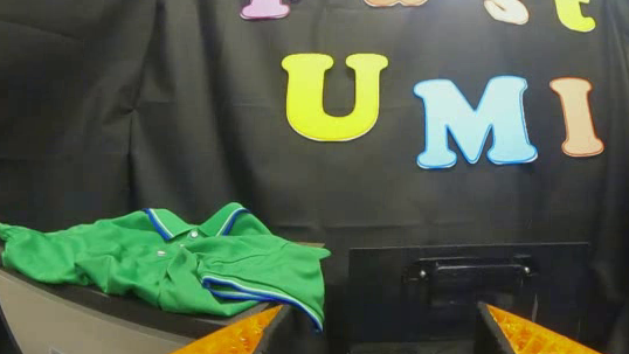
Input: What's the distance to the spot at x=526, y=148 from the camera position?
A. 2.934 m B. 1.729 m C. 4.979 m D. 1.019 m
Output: D. 1.019 m
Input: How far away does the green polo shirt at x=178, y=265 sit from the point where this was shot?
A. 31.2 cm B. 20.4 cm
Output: A. 31.2 cm
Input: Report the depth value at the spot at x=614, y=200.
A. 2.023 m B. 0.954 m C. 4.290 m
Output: B. 0.954 m
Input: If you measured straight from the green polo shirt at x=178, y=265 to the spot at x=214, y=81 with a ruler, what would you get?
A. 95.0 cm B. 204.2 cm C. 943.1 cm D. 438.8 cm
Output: A. 95.0 cm
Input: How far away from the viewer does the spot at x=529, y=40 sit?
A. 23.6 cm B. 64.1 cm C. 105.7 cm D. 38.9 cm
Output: C. 105.7 cm
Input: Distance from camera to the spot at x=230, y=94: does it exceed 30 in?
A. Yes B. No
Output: A. Yes
